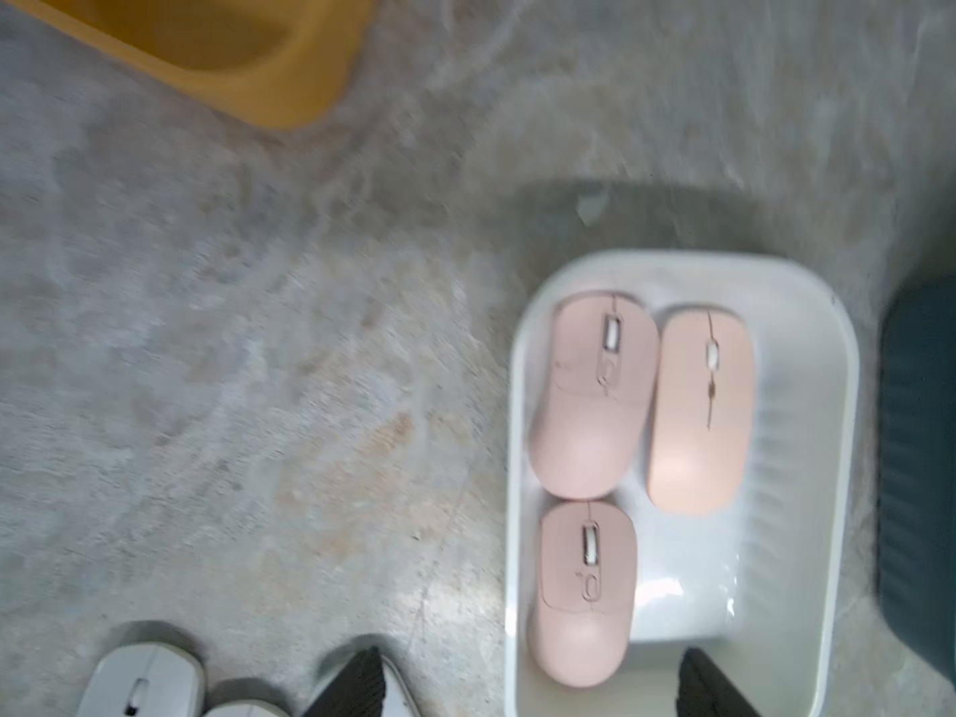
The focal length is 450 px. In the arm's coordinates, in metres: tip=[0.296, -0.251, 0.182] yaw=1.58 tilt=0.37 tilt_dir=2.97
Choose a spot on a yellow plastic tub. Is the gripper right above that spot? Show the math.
Yellow plastic tub: pixel (279, 76)
Going straight down, the gripper lands at: (507, 466)
Gap right in the image ≈ -0.095 m
Gap up in the image ≈ 0.170 m
Image right, in the arm's axes = (cos(yaw), sin(yaw)) = (cos(1.58), sin(1.58)) = (-0.009, 1.000)
Image up, in the arm's axes = (-sin(yaw), cos(yaw)) = (-1.000, -0.009)
Move = gap right * image right + gap up * image up = -0.095 * (-0.009, 1.000) + 0.170 * (-1.000, -0.009) = (-0.169, -0.097) m
Goal = tip + move = (0.296, -0.251) + (-0.169, -0.097) = (0.127, -0.348) m
Length of the move = sqrt((-0.169)^2 + (-0.097)^2) = 0.195 m
Lined up (within 0.02 m)? 0.195 >= 0.02, so no
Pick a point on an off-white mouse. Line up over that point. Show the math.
Off-white mouse: pixel (141, 701)
Going straight down, the gripper lands at: (507, 466)
Gap right in the image ≈ -0.204 m
Gap up in the image ≈ -0.115 m
Image right, in the arm's axes = (cos(yaw), sin(yaw)) = (cos(1.58), sin(1.58)) = (-0.009, 1.000)
Image up, in the arm's axes = (-sin(yaw), cos(yaw)) = (-1.000, -0.009)
Move = gap right * image right + gap up * image up = -0.204 * (-0.009, 1.000) + (-0.115) * (-1.000, -0.009) = (0.117, -0.203) m
Goal = tip + move = (0.296, -0.251) + (0.117, -0.203) = (0.413, -0.454) m
Length of the move = sqrt(0.117^2 + (-0.203)^2) = 0.234 m
Lined up to begin with (within 0.02 m)? 0.234 >= 0.02, so no
